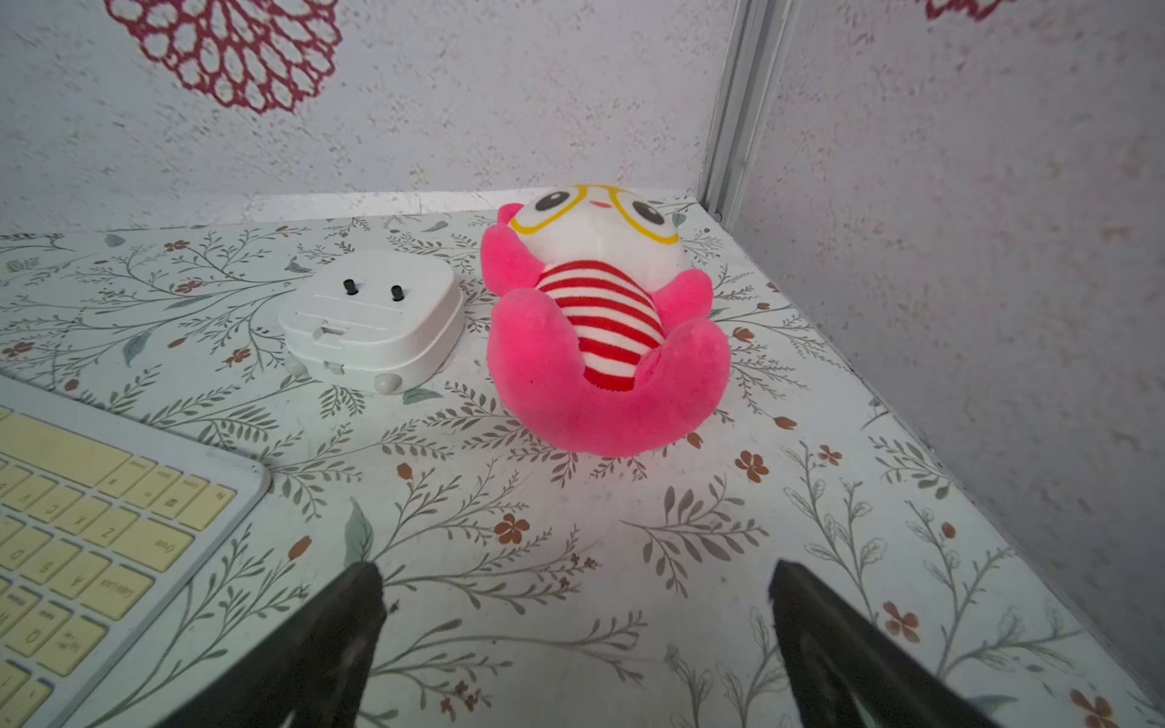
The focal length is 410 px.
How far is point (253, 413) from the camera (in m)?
0.231
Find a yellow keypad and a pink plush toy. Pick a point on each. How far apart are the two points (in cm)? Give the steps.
Yellow keypad: pixel (119, 587), depth ~ 16.6 cm
Pink plush toy: pixel (608, 350), depth ~ 18.6 cm
Difference across the image ~ 22.1 cm
Depth difference = 18.6 - 16.6 = 2.0 cm
Straight-line distance = sqrt(difference across the image**2 + depth difference**2) = sqrt(22.1**2 + 2.0**2) = 22.2 cm
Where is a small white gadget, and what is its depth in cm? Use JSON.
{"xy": [374, 322], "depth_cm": 23.0}
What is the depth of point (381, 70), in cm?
38.0
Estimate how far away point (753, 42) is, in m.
0.408
